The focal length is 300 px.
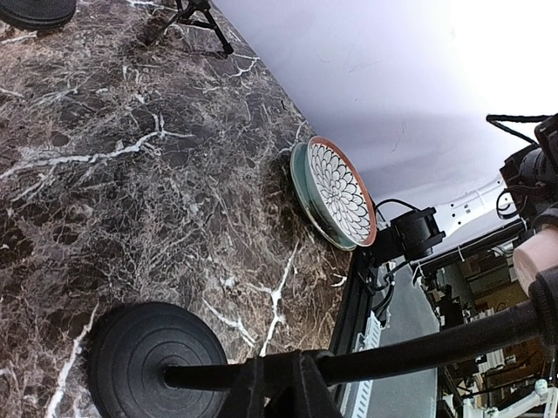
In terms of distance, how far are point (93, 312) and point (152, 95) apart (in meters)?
0.241

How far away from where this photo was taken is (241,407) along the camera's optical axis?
62mm

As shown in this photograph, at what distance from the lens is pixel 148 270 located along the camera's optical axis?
0.738 feet

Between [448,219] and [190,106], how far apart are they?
45.3 cm

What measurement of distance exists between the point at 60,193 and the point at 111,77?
0.151 m

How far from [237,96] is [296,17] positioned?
0.322 metres

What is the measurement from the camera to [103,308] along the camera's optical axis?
0.597 ft

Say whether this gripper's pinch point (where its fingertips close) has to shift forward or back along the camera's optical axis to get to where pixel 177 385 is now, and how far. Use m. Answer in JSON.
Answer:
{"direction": "forward", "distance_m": 0.075}

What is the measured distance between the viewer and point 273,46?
64.7 centimetres

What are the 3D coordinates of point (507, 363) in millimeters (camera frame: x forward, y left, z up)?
(3202, -3666, -2384)

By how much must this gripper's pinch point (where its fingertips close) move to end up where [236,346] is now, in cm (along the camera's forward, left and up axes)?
(16.4, 3.5, -7.2)

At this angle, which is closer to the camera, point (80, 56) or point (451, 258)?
point (80, 56)

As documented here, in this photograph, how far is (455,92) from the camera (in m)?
0.551

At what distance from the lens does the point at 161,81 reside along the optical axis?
32.8 cm

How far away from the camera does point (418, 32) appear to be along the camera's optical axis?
51.7 cm

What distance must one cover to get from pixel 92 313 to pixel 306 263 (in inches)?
11.15

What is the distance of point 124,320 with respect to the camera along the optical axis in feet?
0.584

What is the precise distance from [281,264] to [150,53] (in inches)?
12.52

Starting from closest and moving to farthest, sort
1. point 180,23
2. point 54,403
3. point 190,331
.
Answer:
point 54,403 → point 190,331 → point 180,23

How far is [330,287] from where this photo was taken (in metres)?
0.420

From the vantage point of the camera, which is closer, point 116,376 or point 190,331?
point 116,376

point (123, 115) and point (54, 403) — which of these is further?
point (123, 115)

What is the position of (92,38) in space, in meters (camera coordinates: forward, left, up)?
(0.262, 0.206, 0.197)

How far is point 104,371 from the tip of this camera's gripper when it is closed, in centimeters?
13.3

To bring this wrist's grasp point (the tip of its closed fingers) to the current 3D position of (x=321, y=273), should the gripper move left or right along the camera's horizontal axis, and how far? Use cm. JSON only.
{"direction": "right", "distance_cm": 6.8}

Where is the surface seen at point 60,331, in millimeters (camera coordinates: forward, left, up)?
(151, 138, -79)

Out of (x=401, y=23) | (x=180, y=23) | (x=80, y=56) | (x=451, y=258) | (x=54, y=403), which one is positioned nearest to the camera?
(x=54, y=403)
